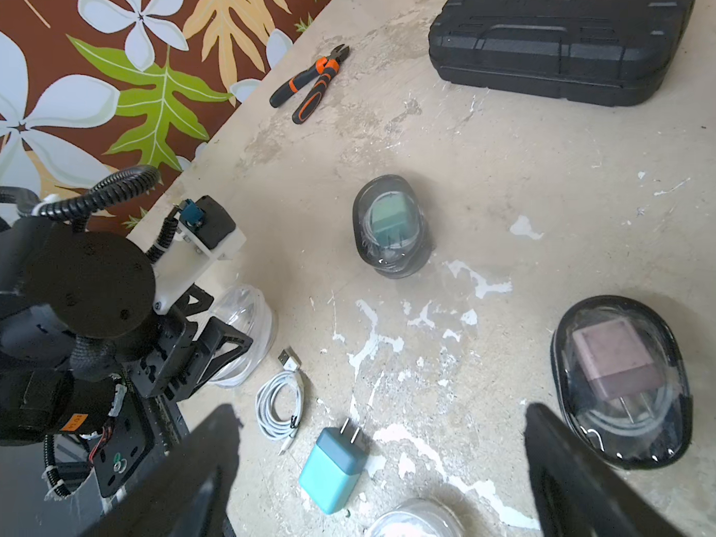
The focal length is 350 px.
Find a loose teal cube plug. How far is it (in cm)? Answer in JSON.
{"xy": [329, 469], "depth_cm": 28.7}
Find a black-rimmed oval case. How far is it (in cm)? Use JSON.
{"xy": [618, 379], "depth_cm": 23.7}
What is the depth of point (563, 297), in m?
0.300
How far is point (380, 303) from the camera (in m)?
0.365
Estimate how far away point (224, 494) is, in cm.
8.7
